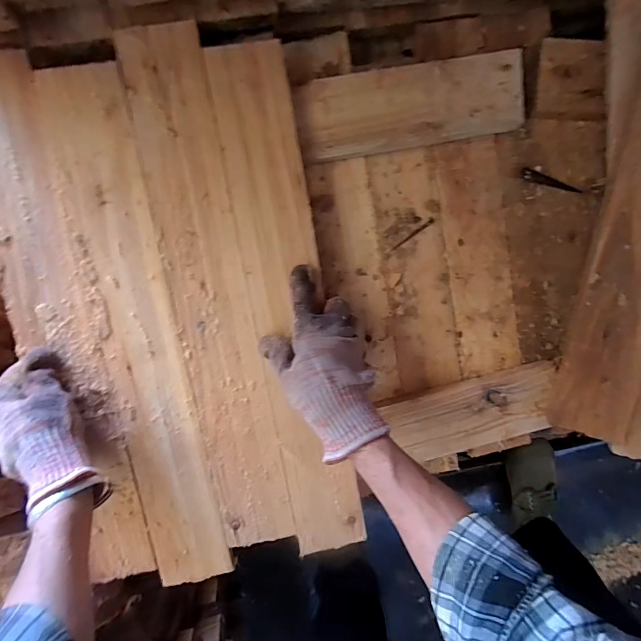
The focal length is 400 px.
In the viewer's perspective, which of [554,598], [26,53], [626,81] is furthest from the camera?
[626,81]

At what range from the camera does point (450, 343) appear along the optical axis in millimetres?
454

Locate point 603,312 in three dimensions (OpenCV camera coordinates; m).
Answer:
(0.292, -0.008, 0.408)

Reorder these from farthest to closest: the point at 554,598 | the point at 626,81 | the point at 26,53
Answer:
the point at 626,81 → the point at 26,53 → the point at 554,598

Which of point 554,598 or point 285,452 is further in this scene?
point 285,452

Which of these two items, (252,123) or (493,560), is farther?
(252,123)

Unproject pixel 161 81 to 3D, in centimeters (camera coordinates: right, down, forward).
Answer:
(-14.2, -21.3, 35.4)

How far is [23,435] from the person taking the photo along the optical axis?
0.323 metres

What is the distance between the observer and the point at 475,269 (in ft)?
1.459

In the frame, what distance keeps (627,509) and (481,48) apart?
1007 mm

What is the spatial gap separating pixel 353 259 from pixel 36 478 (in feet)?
1.131

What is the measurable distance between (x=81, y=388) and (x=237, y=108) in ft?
0.984

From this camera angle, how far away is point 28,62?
13.47 inches

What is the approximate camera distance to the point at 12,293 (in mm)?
362

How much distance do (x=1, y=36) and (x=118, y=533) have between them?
0.472m

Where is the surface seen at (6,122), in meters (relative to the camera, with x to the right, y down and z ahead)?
(-0.272, -0.171, 0.342)

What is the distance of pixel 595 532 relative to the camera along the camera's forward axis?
0.889 metres

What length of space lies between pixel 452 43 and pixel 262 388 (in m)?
0.414

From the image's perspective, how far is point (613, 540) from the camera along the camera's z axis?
900 millimetres

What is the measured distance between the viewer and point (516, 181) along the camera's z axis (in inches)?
17.23

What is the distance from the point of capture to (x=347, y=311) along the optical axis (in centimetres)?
37.7

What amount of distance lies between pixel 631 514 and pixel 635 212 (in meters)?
0.849

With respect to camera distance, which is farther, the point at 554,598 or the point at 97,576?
the point at 97,576
